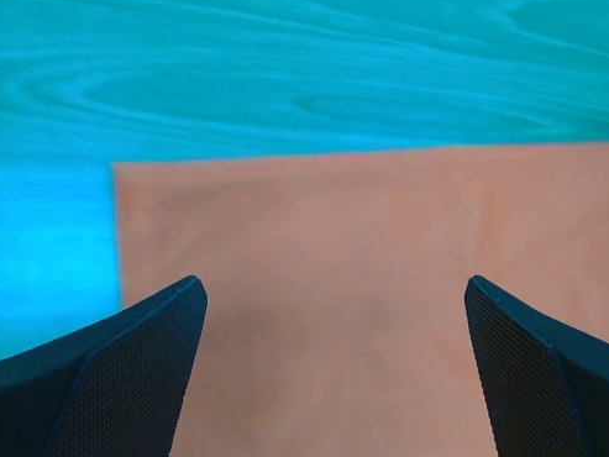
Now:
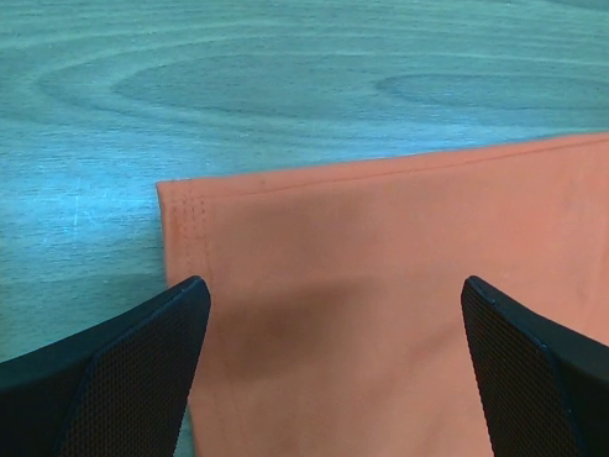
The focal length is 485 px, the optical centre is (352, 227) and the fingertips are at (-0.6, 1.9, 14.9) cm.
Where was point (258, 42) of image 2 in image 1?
[200, 65]
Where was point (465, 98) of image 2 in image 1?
[365, 115]
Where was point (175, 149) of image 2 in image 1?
[129, 140]
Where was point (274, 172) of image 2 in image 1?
[211, 163]
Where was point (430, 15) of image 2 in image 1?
[337, 52]
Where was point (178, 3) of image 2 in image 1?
[138, 33]
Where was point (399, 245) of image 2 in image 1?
[313, 227]
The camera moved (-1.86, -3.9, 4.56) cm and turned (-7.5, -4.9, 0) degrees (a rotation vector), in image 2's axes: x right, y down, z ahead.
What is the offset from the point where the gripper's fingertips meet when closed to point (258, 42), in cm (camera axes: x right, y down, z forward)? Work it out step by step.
Match in image 1: (200, 65)
Lens distortion: small
Without the rotation = (200, 65) rotated by (7.5, 4.9, 0) degrees = (238, -4)
Parallax in y = -4 − 42 = -46 px
Pixels from centre = -4 − 227 = -231 px
Depth = (focal length × move down − pixels from centre × move ahead) ÷ parallax = (485 × (-3.9) − (-231) × 4.56) ÷ (-46) = (-1891.5 − (-1053.36)) ÷ (-46) = -838.14 ÷ (-46) = 18.2 cm
Right of the camera = (x − centre x) × depth ÷ focal length = (258 − 352) × 18.2 ÷ 485 = -3.5 cm
Down from the camera = (y − centre y) × depth ÷ focal length = (42 − 227) × 18.2 ÷ 485 = -6.9 cm
Offset = (right, down, depth) − fingertips = (-3.5, -6.9, 18.2) − (-0.6, 1.9, 14.9) = (-2.9, -8.8, 3.3) cm
Between the fingers? no
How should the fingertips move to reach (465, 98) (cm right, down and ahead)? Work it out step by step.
Match in image 1: (365, 115)
Lens distortion: small
Without the rotation = (365, 115) rotated by (7.5, 4.9, 0) degrees = (408, 45)
Parallax in x = 408 − 465 = -57 px
Pixels from centre = 408 − 352 = 56 px
Depth = (focal length × move right − pixels from centre × move ahead) ÷ parallax = (485 × (-1.86) − 56 × 4.56) ÷ (-57) = (-902.1 − 255.36) ÷ (-57) = -1157.46 ÷ (-57) = 20.3 cm
Right of the camera = (x − centre x) × depth ÷ focal length = (465 − 352) × 20.3 ÷ 485 = 4.7 cm
Down from the camera = (y − centre y) × depth ÷ focal length = (98 − 227) × 20.3 ÷ 485 = -5.4 cm
Offset = (right, down, depth) − fingertips = (4.7, -5.4, 20.3) − (-0.6, 1.9, 14.9) = (5.3, -7.3, 5.4) cm
Between the fingers? no
